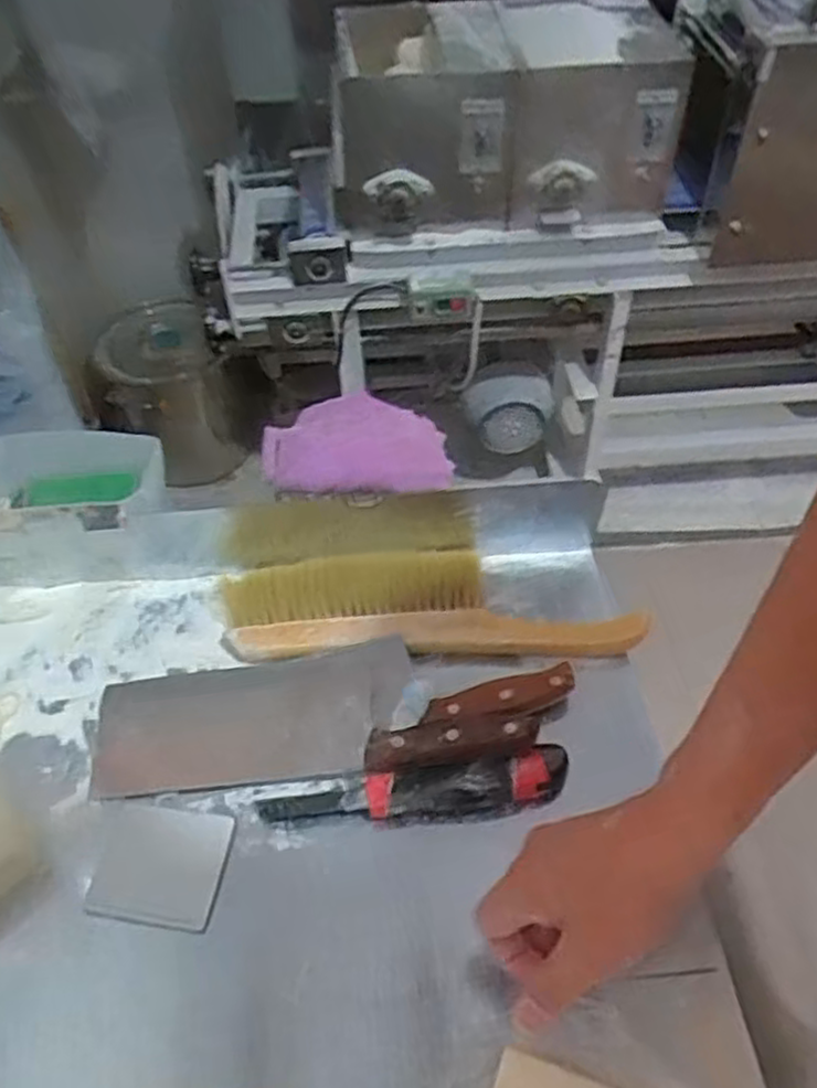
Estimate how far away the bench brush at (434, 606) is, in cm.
69.4
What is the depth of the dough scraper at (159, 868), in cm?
56.1
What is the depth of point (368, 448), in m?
0.67
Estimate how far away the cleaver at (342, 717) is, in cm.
61.7
